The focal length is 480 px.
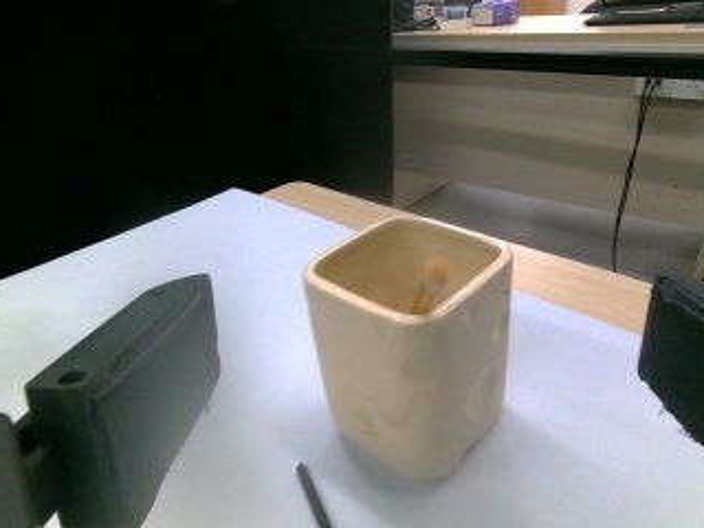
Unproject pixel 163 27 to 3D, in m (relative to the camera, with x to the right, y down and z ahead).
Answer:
(-0.378, -0.478, 0.986)

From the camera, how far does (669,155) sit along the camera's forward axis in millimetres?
1186

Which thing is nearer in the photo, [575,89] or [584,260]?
[575,89]

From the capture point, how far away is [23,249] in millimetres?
872

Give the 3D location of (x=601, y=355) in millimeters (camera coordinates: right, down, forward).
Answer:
(166, 61, 306)

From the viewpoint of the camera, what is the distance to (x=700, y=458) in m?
0.234

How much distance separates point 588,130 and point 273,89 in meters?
0.873

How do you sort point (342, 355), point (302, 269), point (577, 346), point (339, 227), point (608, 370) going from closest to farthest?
point (342, 355) → point (608, 370) → point (577, 346) → point (302, 269) → point (339, 227)

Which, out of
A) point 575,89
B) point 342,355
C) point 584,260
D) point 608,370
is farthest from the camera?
point 584,260

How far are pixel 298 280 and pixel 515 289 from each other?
195 millimetres

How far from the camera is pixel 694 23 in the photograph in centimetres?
115.0

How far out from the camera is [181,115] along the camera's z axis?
3.431ft

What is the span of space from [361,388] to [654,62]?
0.908m

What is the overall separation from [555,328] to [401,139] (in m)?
1.548

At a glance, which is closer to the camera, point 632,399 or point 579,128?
point 632,399

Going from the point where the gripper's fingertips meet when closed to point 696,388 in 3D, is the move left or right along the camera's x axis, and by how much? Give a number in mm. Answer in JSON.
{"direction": "right", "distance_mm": 40}

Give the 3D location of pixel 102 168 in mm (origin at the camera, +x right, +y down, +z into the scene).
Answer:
(-474, -183, 943)

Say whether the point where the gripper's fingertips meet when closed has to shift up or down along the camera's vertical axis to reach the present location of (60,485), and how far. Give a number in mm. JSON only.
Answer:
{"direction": "down", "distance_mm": 22}

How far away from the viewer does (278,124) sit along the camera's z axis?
128.0cm

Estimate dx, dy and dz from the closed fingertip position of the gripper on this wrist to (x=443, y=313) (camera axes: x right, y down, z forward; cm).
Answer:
(2.0, 1.4, 7.9)

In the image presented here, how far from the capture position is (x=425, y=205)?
2.125 metres

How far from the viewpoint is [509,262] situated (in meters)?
0.219

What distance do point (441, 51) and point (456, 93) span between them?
1.481 ft

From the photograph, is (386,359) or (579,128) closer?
(386,359)

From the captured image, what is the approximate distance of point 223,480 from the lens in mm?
266

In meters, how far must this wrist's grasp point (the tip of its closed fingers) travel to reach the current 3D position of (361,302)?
0.093

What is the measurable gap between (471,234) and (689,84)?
3.929 ft
